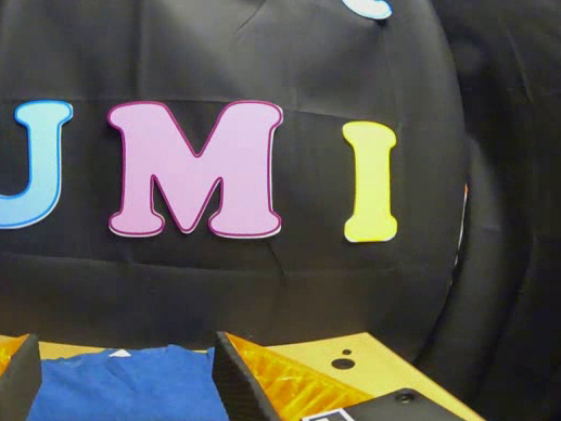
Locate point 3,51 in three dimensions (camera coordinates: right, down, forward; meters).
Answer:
(-0.564, -0.414, 0.506)

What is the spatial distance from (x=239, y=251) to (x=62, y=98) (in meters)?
0.526

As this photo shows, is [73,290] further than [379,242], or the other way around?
[379,242]

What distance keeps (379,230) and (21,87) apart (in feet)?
2.959

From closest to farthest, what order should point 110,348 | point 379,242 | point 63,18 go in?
point 63,18, point 110,348, point 379,242

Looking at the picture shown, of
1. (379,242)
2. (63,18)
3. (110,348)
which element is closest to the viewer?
(63,18)

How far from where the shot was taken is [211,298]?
73.7 cm

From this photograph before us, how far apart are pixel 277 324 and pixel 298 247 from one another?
217 millimetres

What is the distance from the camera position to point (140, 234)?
0.660 m

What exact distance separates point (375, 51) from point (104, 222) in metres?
0.839

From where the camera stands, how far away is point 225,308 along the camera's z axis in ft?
2.466

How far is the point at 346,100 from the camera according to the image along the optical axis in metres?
0.796

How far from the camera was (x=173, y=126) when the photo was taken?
2.138 feet

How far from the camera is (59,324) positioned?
2.098 ft

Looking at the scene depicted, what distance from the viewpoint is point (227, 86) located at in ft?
2.260

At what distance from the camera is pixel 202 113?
0.672 metres

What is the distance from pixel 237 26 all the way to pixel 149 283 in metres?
0.683

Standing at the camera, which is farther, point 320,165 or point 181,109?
point 320,165

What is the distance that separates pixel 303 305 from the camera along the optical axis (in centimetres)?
81.0

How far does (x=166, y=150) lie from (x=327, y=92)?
407mm

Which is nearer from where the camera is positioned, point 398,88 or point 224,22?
point 224,22

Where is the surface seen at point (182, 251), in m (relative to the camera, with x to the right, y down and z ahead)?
(-0.198, 0.096, 0.695)

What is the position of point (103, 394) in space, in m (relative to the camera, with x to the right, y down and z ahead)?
(-0.266, 0.381, 0.481)
